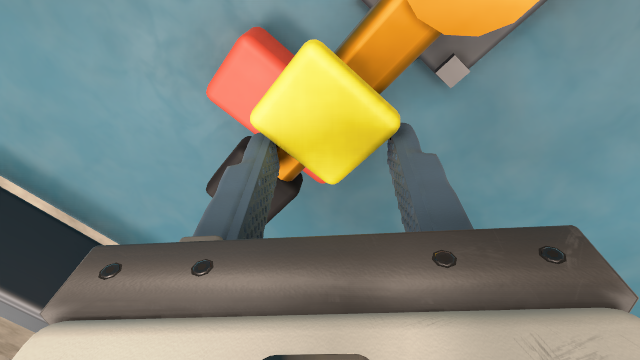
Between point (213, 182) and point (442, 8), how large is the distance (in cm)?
13.2

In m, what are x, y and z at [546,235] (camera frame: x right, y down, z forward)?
(0.047, 0.012, 0.072)

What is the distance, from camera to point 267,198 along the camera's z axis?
0.451 feet

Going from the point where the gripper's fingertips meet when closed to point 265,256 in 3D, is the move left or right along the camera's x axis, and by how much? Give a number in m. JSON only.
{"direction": "left", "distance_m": 0.017}

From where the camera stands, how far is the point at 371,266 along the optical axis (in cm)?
7.0

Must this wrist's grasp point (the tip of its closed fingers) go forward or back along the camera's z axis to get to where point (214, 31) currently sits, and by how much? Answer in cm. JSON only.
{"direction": "forward", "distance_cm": 10.2}

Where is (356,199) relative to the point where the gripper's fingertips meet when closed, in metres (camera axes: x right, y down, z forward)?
(0.030, 0.035, 0.175)

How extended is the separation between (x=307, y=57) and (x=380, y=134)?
0.041 metres

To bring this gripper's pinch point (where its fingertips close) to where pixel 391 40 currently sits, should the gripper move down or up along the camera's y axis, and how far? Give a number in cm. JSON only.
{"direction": "up", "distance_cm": 3.7}

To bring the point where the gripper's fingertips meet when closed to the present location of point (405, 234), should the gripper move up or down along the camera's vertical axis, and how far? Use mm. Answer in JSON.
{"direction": "down", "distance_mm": 28}

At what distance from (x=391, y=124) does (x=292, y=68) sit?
44mm

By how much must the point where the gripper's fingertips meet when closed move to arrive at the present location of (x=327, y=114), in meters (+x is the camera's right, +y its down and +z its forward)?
(-0.003, -0.010, -0.026)

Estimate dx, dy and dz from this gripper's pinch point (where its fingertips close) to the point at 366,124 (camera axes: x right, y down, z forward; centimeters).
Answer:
(1.3, -0.6, -2.6)

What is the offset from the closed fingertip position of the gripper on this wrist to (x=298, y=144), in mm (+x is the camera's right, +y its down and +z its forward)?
(-15, 1, -17)

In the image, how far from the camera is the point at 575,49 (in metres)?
0.237

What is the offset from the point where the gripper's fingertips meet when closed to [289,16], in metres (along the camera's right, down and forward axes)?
(-0.028, -0.103, 0.088)

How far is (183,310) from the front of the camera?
65mm

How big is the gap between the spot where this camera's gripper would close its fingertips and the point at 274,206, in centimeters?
4.7

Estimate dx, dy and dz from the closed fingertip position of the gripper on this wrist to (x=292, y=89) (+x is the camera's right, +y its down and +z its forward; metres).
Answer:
(-0.016, -0.019, -0.030)

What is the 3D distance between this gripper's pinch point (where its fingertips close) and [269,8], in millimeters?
145
